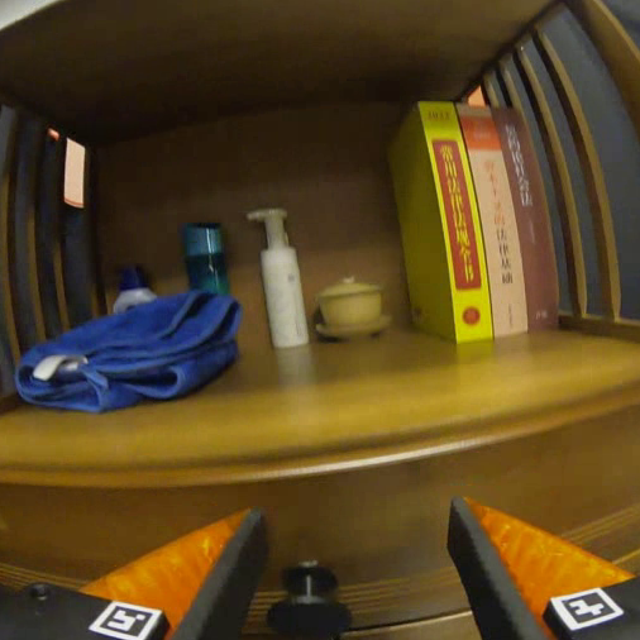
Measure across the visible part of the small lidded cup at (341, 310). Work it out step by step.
Physical size ≈ 8.6 cm
Opposite edges: (315, 315), (382, 303)
Size in the image = √((382 - 315)² + (315 - 303)²) = 68 px
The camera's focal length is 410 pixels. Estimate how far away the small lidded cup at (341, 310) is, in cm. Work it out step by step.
Distance = focal length × physical size / size in the image = 410 × 8.6 / 68 = 51.9 cm
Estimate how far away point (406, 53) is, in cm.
36.8
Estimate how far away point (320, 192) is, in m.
0.546
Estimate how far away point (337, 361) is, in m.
0.395
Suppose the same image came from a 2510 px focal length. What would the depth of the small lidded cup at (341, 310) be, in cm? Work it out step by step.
Distance = focal length × physical size / size in the image = 2510 × 8.6 / 68 = 317.4 cm
